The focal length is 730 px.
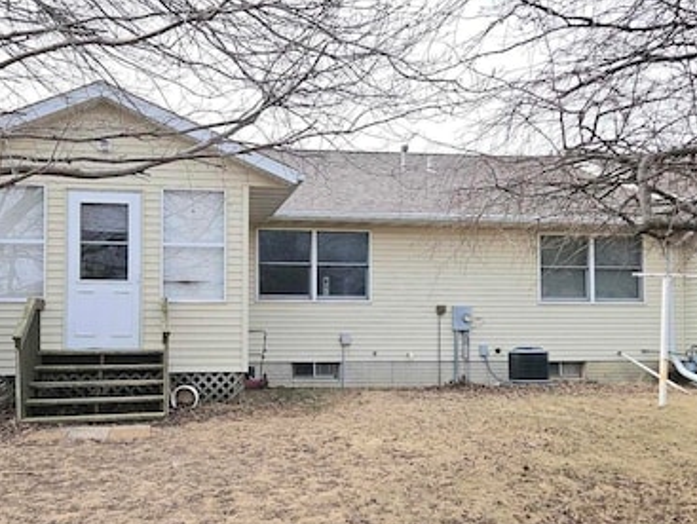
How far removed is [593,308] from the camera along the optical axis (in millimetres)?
13520

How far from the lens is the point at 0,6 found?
4.25 m

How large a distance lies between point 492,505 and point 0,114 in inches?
162

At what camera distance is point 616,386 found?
12559mm

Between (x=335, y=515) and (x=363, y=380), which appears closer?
(x=335, y=515)

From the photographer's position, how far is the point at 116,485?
5597 mm

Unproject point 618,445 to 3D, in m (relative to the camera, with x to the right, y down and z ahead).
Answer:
(2.64, 1.82, 7.26)

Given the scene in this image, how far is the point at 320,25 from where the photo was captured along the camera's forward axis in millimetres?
4115

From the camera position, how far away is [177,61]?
4.38 metres

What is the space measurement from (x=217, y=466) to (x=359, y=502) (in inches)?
64.9

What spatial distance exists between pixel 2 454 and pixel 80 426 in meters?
1.49

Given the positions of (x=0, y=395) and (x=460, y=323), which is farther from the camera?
(x=460, y=323)

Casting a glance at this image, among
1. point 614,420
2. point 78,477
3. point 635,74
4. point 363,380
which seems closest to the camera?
point 635,74

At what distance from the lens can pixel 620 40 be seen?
4250mm

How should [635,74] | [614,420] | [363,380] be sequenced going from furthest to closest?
1. [363,380]
2. [614,420]
3. [635,74]

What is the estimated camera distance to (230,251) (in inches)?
394

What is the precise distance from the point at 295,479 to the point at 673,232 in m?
3.27

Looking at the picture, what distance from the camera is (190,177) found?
9722mm

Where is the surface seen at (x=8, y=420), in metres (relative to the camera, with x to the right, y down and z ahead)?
(-4.06, 1.89, 8.35)

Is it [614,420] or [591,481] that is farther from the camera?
[614,420]

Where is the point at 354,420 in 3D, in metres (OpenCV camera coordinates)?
(0.06, 1.86, 8.45)

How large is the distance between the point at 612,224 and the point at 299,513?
10.9 ft

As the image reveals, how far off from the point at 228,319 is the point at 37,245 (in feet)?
8.95
